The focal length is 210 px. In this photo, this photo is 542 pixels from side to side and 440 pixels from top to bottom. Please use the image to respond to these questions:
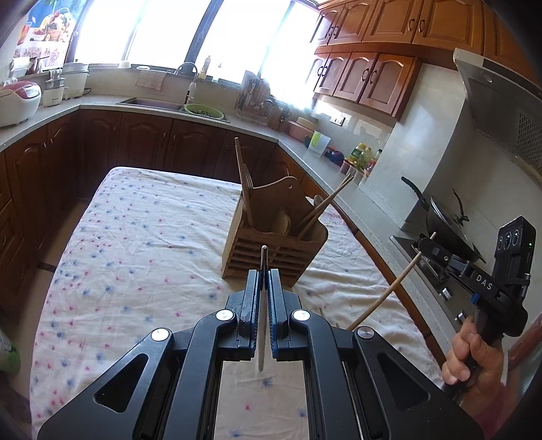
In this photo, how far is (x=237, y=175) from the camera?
1.46 meters

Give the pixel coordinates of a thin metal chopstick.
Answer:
[261, 304]

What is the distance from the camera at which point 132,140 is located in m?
1.08

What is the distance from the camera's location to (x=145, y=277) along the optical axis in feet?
0.94

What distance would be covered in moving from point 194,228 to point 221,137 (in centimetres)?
100.8

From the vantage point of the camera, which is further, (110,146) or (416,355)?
(110,146)

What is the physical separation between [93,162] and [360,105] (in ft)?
5.88

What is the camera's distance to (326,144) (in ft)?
4.32

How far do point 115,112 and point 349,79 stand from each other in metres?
1.54

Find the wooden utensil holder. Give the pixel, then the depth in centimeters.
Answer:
(270, 236), 30.7 centimeters

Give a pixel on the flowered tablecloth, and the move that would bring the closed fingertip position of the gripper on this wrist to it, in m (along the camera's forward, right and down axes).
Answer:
(142, 244), offset (0.204, -0.214, 0.005)

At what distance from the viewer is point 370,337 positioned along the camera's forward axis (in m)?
0.06

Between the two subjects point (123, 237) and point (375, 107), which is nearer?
point (123, 237)

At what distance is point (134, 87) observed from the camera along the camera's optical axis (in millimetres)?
1230

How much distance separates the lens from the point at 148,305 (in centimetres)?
25.2

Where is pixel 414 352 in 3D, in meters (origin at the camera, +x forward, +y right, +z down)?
(0.318, 0.362, 0.308)

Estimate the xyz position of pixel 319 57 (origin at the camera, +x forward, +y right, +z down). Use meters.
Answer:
(1.398, 0.529, -1.495)

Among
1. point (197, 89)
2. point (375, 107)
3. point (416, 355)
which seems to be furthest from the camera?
point (197, 89)

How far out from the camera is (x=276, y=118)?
1.62m
